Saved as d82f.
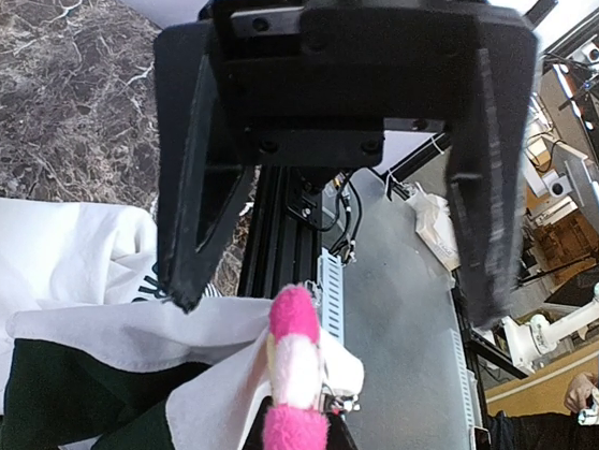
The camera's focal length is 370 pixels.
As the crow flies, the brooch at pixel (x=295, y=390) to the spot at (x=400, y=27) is 3.9 inches.
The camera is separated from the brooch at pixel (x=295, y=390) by 2.7 inches.
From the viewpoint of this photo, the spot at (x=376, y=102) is 4.8 inches away.
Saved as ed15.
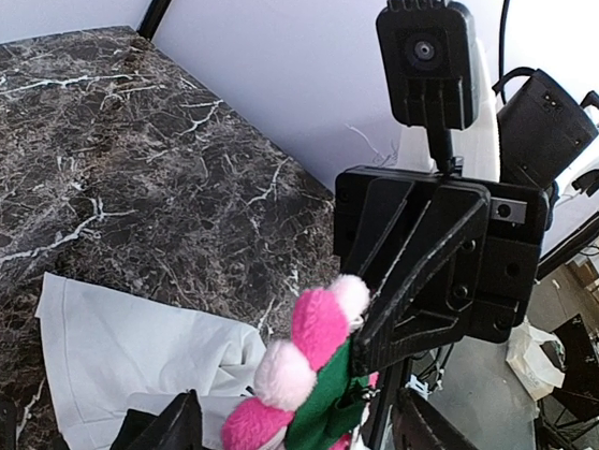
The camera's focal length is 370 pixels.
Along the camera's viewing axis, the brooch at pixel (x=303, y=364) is 3.1 inches out.
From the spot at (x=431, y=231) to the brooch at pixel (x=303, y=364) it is 2.6 inches.
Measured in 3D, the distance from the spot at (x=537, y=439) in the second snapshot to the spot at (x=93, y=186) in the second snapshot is 37.0 inches.
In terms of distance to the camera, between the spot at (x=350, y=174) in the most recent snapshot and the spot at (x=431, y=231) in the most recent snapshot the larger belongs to the spot at (x=350, y=174) in the most recent snapshot.
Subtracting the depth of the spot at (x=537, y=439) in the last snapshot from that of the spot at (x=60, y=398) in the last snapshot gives -14.5 inches.
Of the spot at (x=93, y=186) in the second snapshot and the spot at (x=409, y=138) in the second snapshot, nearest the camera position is the spot at (x=409, y=138) in the second snapshot.
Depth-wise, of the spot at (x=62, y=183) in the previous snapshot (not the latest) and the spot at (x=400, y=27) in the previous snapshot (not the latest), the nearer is the spot at (x=400, y=27) in the previous snapshot (not the latest).
